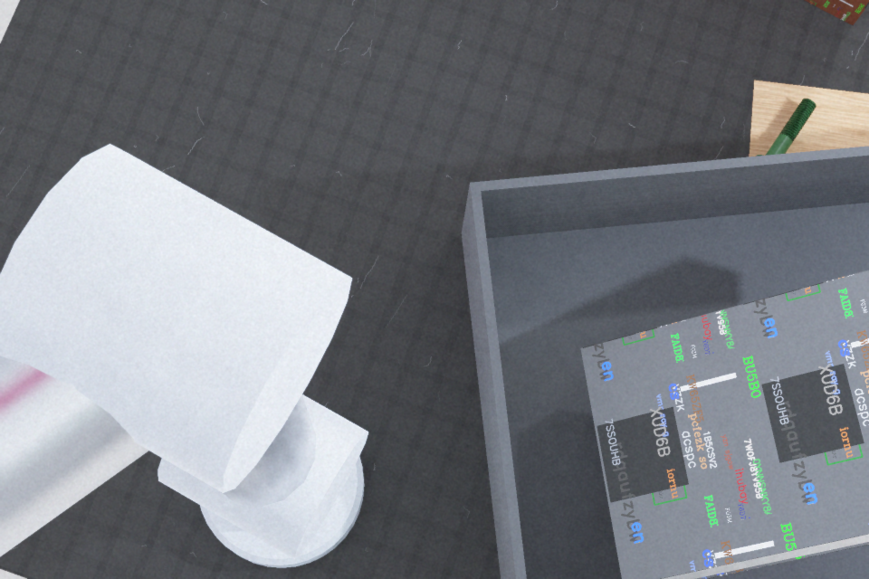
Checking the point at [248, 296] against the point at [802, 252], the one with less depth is the point at [248, 296].
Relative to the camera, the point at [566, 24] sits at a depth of 111.9 centimetres.
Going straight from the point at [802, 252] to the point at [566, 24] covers 24.7 centimetres.
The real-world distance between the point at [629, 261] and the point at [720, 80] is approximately 16.1 centimetres.
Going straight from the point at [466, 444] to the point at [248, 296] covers 58.6 centimetres.
